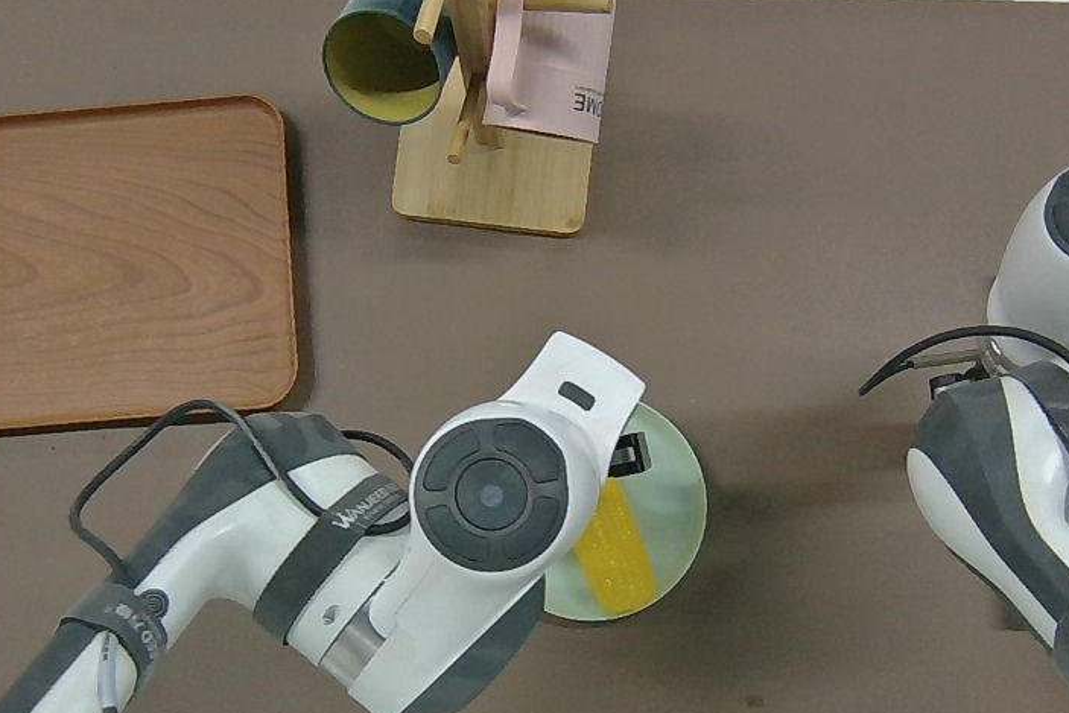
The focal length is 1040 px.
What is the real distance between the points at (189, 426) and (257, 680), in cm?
21.4
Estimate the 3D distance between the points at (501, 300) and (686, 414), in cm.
18.2
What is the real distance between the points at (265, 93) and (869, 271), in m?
0.528
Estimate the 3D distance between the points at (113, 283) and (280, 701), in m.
0.368
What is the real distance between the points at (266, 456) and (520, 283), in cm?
41.6
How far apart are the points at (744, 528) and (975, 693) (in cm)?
22.8
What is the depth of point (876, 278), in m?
0.873
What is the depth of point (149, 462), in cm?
84.8
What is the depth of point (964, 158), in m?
0.879
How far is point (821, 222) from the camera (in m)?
0.877
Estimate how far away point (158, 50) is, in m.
0.880
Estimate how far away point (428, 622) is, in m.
0.484
